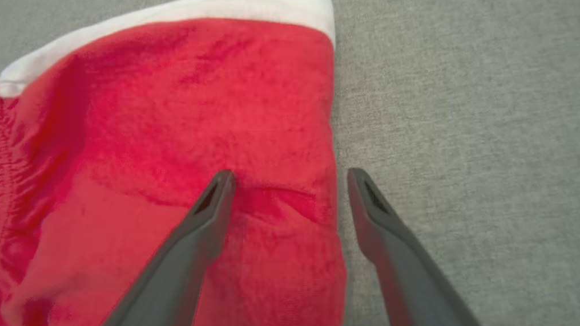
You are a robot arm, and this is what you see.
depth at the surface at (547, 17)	13.4 cm
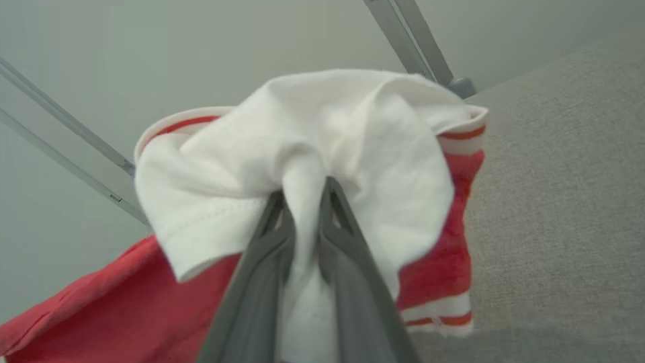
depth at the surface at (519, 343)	22.1 cm
